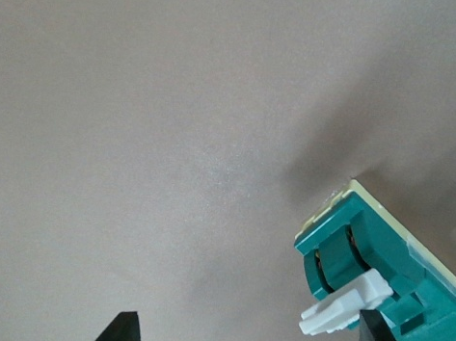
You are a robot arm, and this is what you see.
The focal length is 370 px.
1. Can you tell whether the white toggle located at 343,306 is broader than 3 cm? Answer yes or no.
No.
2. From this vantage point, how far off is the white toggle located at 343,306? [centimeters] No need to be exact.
Around 16 cm.
